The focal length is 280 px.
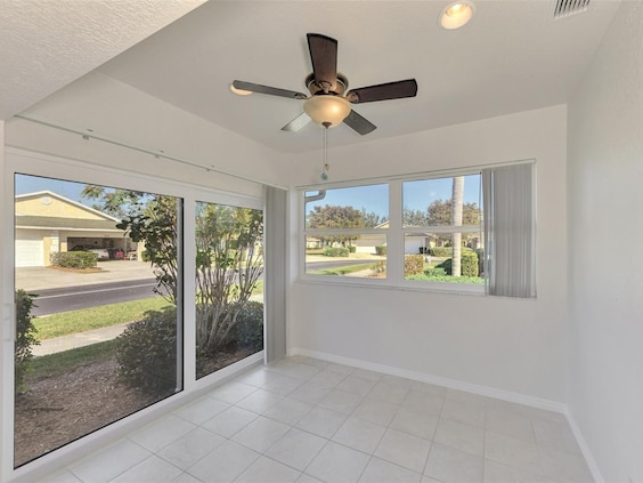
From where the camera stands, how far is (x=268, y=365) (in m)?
3.38

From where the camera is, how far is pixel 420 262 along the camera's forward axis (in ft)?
9.86

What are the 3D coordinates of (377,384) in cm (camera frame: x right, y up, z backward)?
(59, -146, -287)

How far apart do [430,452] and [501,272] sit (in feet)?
5.16

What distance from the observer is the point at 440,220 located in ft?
9.44

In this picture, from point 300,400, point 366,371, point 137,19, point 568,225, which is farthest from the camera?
point 366,371

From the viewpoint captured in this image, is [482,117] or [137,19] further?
[482,117]

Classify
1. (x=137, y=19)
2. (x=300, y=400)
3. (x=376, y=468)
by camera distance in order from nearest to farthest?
(x=137, y=19) < (x=376, y=468) < (x=300, y=400)

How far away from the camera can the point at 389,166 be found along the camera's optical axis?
3.07m

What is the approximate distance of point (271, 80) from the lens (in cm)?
202

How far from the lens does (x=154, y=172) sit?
93.3 inches

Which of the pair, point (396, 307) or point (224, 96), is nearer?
point (224, 96)

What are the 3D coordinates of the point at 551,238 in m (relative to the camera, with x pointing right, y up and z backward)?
(1.97, 0.03, -2.31)

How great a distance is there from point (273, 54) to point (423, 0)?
0.88 m

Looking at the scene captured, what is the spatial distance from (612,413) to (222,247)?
3.18 meters

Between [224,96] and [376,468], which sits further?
[224,96]

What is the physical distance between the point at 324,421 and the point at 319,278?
169cm

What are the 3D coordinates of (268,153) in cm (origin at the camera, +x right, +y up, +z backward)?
(-62, 104, -342)

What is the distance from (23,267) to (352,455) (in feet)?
7.87

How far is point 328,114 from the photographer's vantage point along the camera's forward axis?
1599mm

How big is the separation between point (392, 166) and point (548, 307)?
195cm

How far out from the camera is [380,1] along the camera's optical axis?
1334 mm

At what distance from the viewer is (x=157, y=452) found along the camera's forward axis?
2033 millimetres
